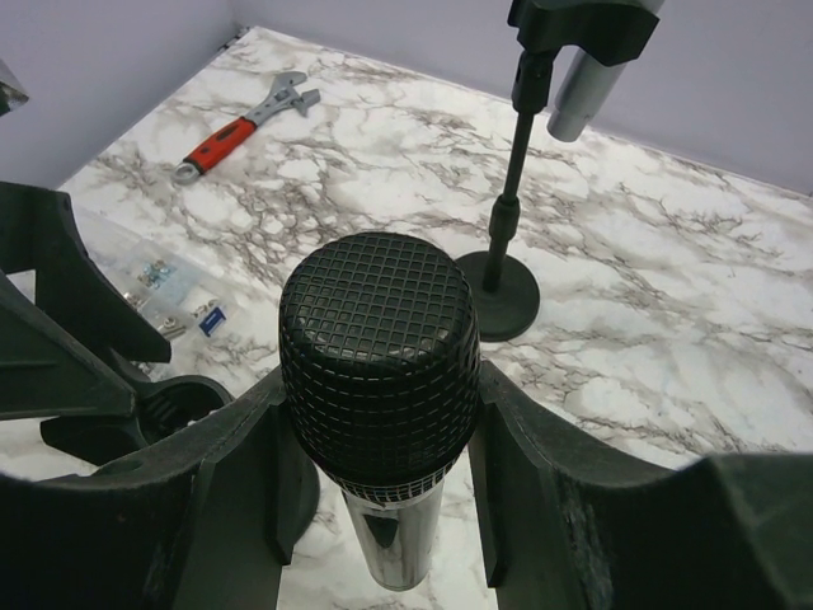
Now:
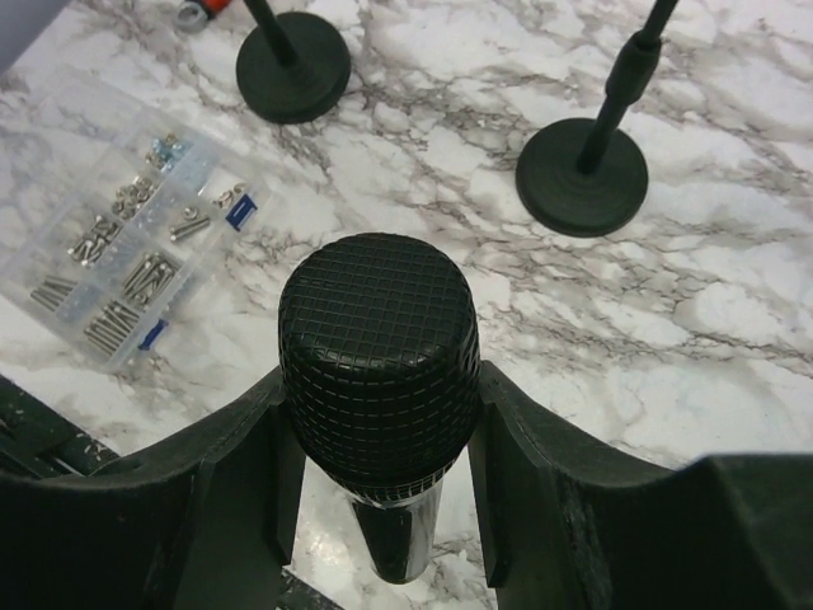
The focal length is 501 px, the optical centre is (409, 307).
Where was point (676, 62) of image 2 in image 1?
[560, 211]
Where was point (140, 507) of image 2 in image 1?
on the gripper
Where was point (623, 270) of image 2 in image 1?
[522, 367]
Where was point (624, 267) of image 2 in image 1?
[523, 365]
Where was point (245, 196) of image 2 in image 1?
[217, 308]
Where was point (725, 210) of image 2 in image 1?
[602, 320]
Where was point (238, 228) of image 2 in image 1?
[208, 334]
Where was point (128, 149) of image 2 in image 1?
[124, 271]
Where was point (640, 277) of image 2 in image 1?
[537, 373]
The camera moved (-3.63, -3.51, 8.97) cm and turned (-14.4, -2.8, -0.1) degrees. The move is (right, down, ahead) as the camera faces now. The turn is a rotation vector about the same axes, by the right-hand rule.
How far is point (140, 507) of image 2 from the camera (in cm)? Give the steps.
Same point in image 1: it moves with the camera, so can't triangulate
Depth ≈ 5.2 cm
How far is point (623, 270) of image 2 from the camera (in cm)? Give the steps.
Same point in image 1: (522, 367)
Lens distortion: small
Corrected for the turn = (522, 367) rotated by (14.4, 2.8, 0.1) degrees = (548, 241)
Disparity in x = 548 - 623 = -75 px
Pixels from centre = 548 - 409 = 139 px
Depth = (focal length * move right - pixels from centre * move ahead) / disparity = (501 * (-3.63) - 139 * 8.97) / (-75) = (-1818.63 - 1246.83) / (-75) = -3065.46 / (-75) = 40.9 cm
